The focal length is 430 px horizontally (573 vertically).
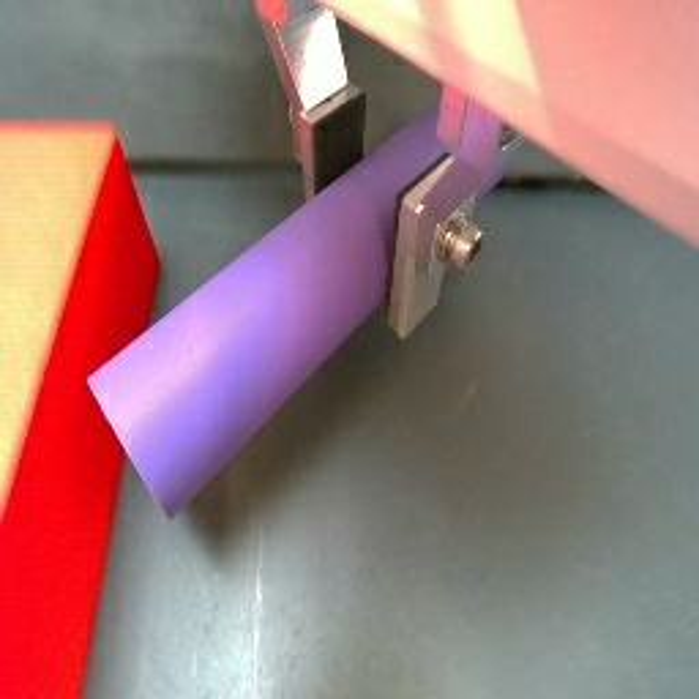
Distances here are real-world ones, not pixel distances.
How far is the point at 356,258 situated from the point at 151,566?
9.5cm

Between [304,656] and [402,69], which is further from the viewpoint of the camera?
[402,69]

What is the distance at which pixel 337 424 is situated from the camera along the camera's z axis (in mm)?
156

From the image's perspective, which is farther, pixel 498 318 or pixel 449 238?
pixel 498 318

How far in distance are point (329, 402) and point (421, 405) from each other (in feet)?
0.114

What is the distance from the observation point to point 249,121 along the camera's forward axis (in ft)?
0.664

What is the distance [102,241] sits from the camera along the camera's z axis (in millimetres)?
136

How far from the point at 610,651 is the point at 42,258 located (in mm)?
186

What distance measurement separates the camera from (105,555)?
13.2cm

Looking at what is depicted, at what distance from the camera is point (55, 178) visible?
0.443 ft

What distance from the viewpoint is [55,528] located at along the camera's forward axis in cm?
10.9

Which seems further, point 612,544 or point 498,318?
point 498,318

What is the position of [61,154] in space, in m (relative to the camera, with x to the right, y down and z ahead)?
(-0.093, -0.049, 0.141)

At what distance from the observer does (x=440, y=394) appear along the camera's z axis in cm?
16.2

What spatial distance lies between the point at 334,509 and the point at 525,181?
0.520 ft

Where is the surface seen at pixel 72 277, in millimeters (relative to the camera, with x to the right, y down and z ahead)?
(-75, -16, 119)

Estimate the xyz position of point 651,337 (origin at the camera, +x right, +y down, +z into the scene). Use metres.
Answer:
(0.129, -0.005, 0.177)

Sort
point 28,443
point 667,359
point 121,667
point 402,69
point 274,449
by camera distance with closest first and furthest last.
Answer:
point 28,443, point 121,667, point 274,449, point 667,359, point 402,69

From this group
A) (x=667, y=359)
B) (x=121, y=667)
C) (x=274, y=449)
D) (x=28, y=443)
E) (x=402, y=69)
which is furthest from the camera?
(x=402, y=69)

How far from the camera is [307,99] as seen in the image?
0.417ft

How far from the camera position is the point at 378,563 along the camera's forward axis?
13.5 centimetres

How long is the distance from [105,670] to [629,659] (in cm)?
15.2

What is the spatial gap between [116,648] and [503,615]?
115mm
